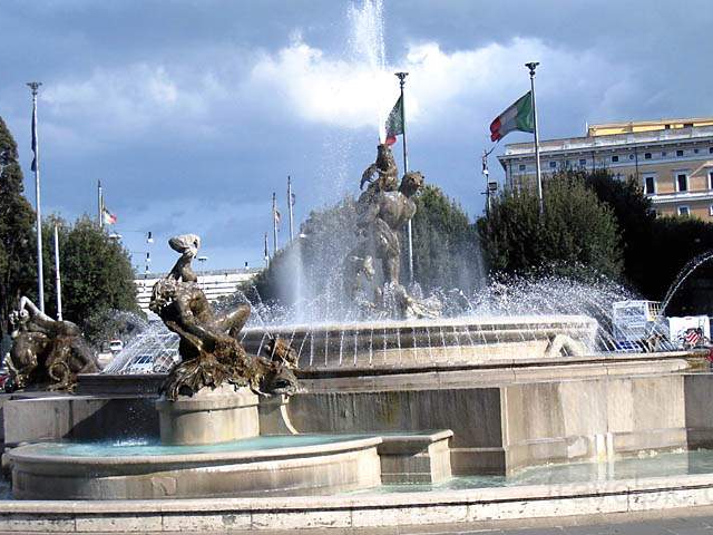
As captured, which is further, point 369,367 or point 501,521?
point 369,367

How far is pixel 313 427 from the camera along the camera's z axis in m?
11.3

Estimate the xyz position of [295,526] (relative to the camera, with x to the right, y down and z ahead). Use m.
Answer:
(-0.47, 2.03, 8.02)

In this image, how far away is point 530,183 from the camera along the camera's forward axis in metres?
58.7

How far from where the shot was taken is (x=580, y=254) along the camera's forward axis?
4428 centimetres

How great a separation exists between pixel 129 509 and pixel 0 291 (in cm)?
5209

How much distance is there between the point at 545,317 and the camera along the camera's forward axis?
615 inches

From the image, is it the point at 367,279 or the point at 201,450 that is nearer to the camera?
the point at 201,450

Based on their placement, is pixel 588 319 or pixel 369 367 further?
pixel 588 319

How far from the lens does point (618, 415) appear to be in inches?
459

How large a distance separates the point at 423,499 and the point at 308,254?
45.4 meters

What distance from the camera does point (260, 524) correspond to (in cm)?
804

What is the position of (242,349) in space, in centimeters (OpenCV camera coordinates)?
(-127, 91, 1142)

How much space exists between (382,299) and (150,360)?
4420 millimetres

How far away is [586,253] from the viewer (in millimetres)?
44311

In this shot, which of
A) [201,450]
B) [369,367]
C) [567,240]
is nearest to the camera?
[201,450]

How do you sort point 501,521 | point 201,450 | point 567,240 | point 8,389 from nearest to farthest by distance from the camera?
1. point 501,521
2. point 201,450
3. point 8,389
4. point 567,240

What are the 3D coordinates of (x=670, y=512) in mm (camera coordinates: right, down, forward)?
(2527, 1970, 8233)

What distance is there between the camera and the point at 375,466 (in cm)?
1004

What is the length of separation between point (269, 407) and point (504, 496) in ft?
12.9

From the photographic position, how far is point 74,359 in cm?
1602

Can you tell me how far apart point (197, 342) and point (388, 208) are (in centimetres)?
720

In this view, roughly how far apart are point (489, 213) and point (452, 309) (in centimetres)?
1622
